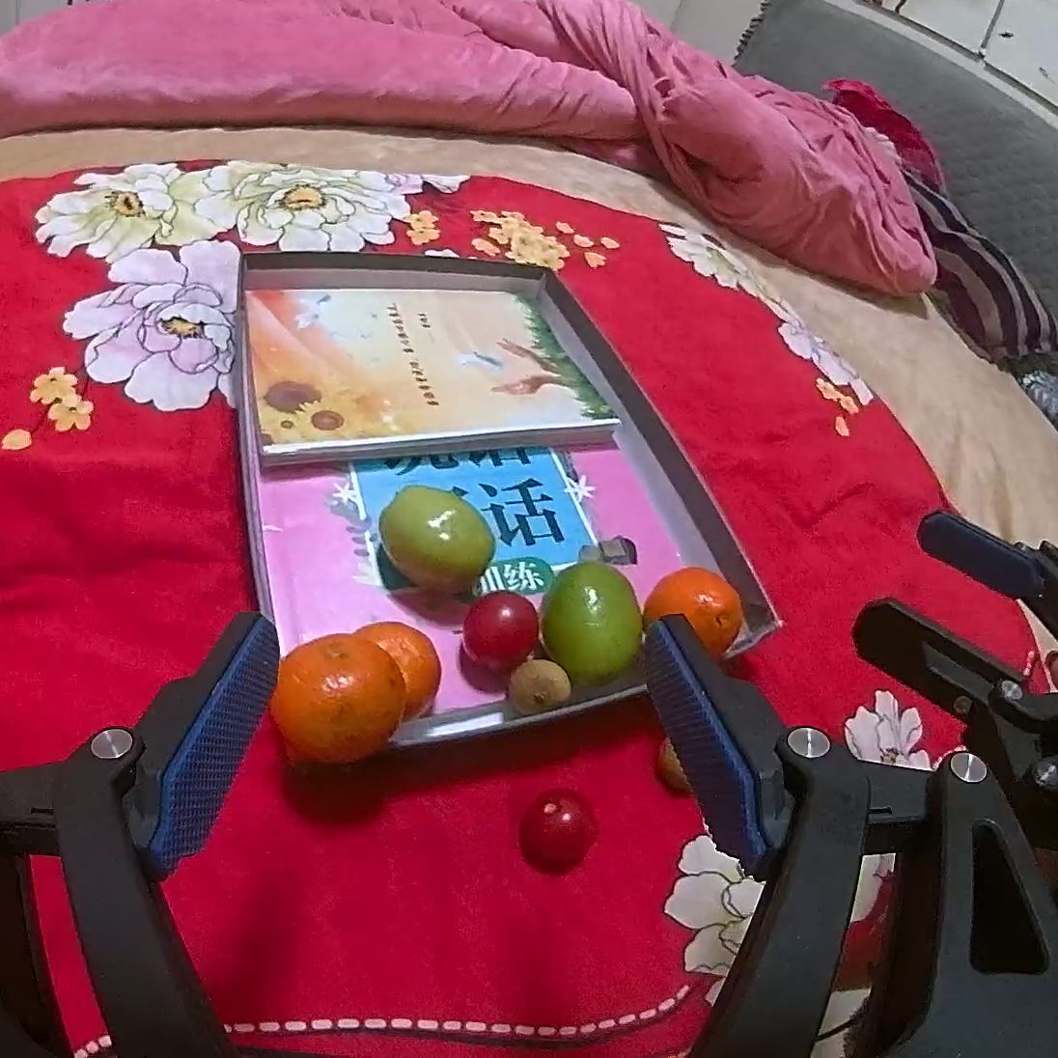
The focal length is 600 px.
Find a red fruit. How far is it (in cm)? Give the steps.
Pixel: (501, 627)
Edge pixels: (483, 672), (520, 595)
Span in pixels = √((520 − 483)² + (672 − 595)²) = 85 px
True span ≈ 3.4 cm
Distance from the camera = focal length × true span / span in pixels = 600 × 3.4 / 85 = 24.0 cm
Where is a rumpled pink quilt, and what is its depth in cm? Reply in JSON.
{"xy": [381, 64], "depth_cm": 60.9}
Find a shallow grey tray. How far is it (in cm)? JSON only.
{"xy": [682, 469], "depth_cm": 31.8}
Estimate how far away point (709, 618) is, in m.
0.210
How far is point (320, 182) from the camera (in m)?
0.466
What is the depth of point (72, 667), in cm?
18.8
